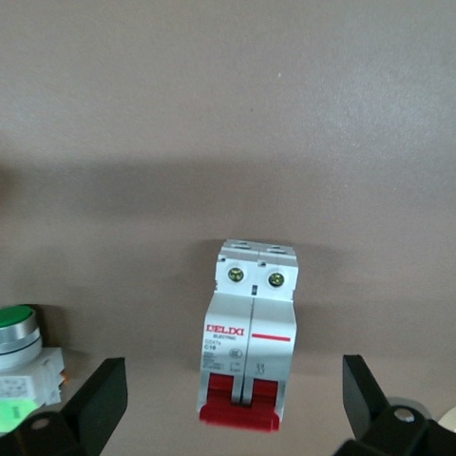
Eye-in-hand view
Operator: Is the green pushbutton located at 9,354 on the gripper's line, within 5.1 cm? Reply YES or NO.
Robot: NO
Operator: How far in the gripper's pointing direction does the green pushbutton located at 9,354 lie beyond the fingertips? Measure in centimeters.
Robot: 3.0 cm
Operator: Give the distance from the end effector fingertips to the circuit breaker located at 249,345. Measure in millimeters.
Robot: 25 mm
